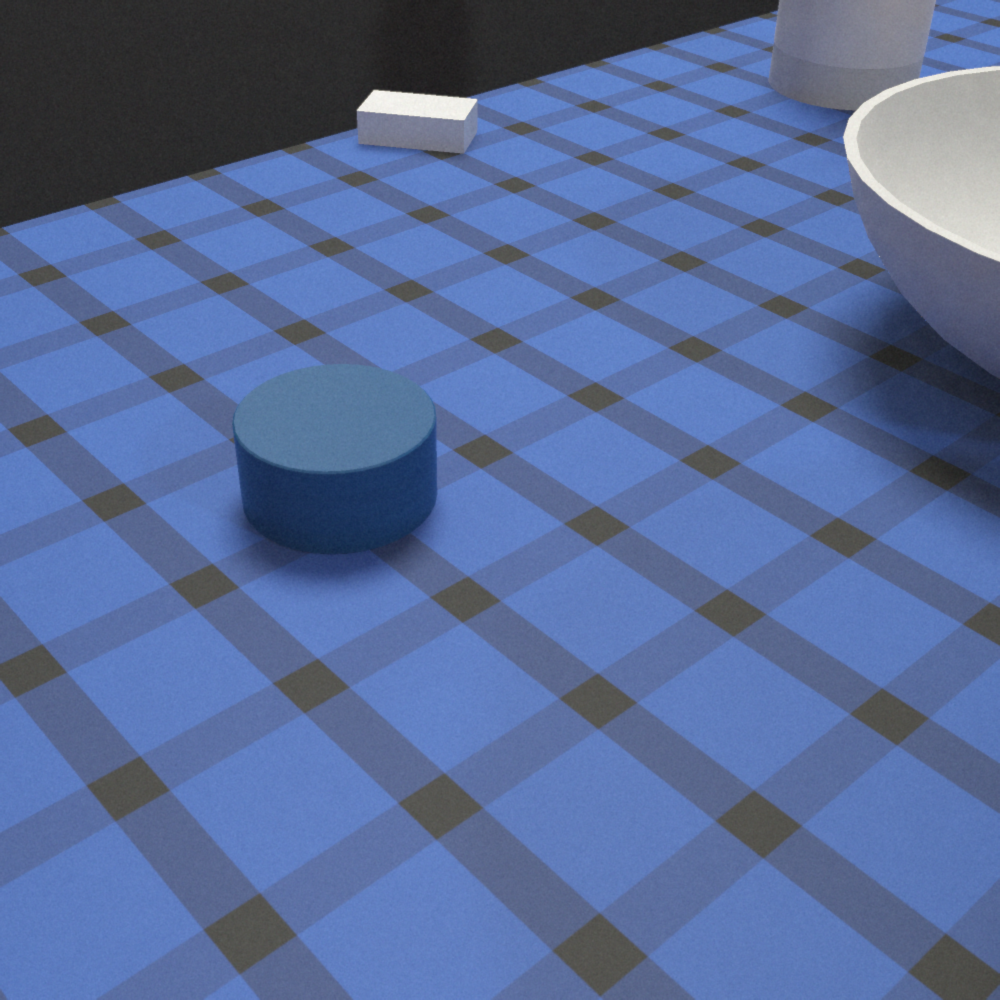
[request] Work out how far the spot at pixel (932, 64) is from the block @ (417, 121).
Options: 12.8 cm | 69.5 cm | 39.5 cm | 22.5 cm
[reply] 22.5 cm
[request] what is distance of the block @ (417, 121) to the camera
Options: 42.3 cm | 69.8 cm
[reply] 42.3 cm
[request] Can you estimate how far the spot at pixel (975, 301) is from the cylinder @ (336, 458)?
Options: 13.6 cm | 6.4 cm
[reply] 13.6 cm
